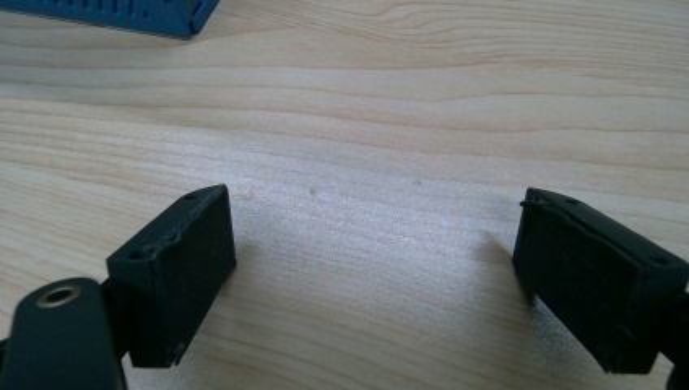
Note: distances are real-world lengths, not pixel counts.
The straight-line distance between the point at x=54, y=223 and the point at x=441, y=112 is 13.0 centimeters.
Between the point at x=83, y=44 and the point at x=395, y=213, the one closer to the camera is the point at x=395, y=213.
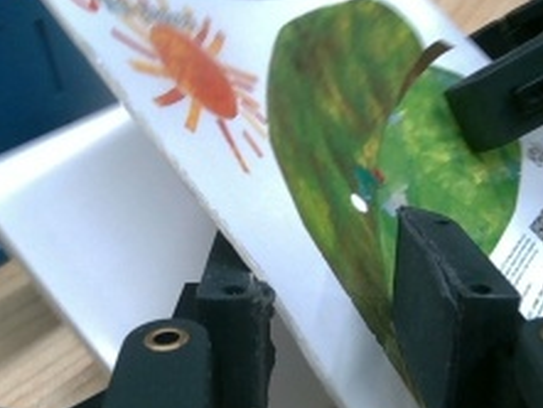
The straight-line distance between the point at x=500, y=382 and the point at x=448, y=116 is 11.8 centimeters.
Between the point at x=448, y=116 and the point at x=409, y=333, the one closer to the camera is the point at x=409, y=333.
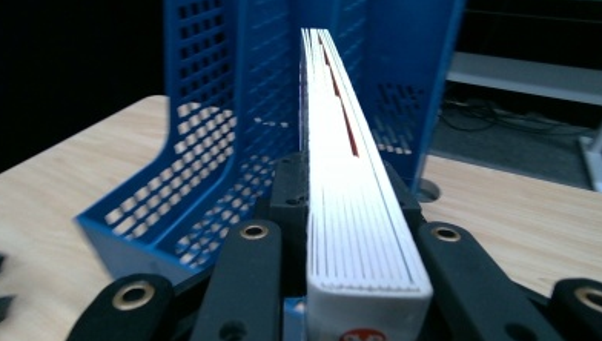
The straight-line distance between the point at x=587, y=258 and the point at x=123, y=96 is 140.9 centimeters.
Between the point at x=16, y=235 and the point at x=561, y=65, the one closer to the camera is the point at x=16, y=235.
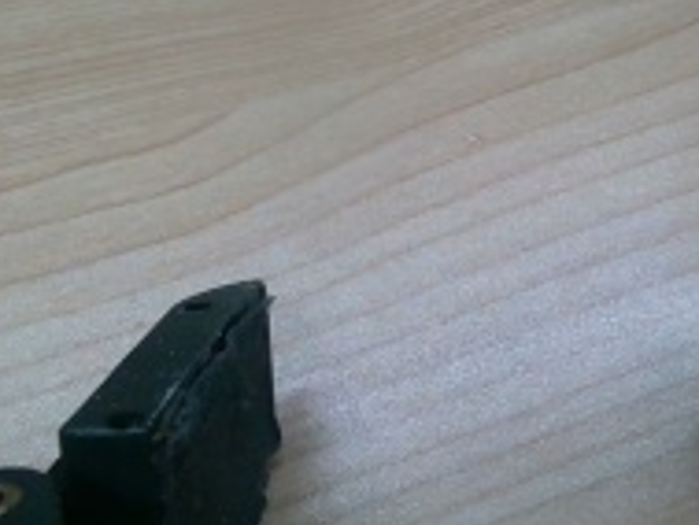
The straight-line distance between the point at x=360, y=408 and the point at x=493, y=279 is 2.7 centimeters.
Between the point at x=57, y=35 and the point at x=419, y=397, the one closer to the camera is the point at x=419, y=397.
